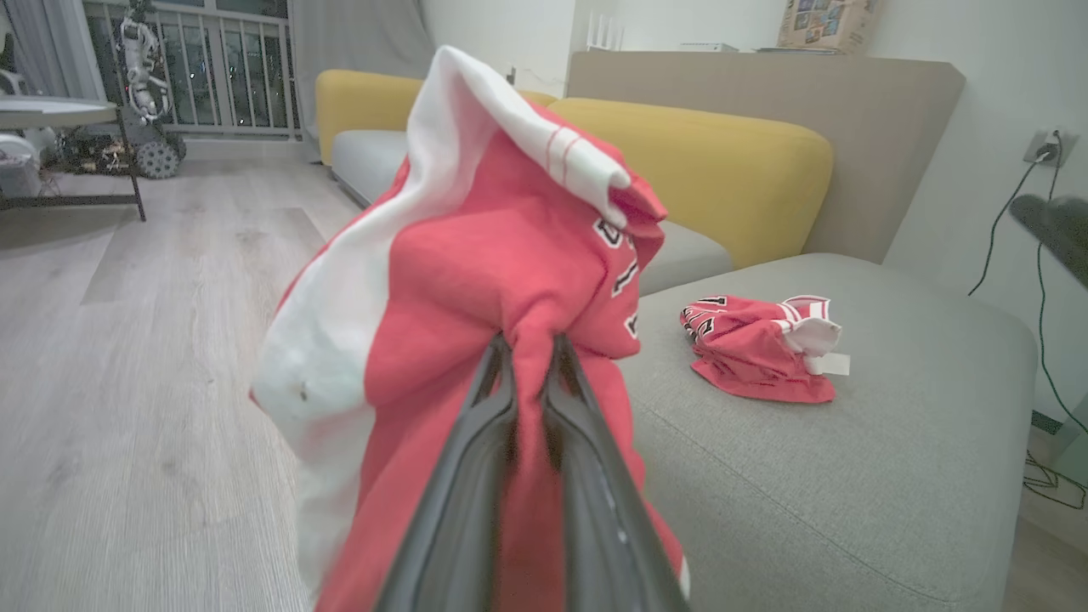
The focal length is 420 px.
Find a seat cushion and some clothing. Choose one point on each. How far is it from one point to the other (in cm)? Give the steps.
Seat cushion: at (836, 504), depth ~ 37.1 cm
Clothing: at (765, 341), depth ~ 45.4 cm
Difference across the image ~ 14.4 cm
Depth difference = 45.4 - 37.1 = 8.3 cm
Distance = sqrt(difference across the image**2 + depth difference**2) = sqrt(14.4**2 + 8.3**2) = 16.6 cm
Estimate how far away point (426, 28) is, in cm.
326.8
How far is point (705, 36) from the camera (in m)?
1.736
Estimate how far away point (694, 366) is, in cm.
51.1
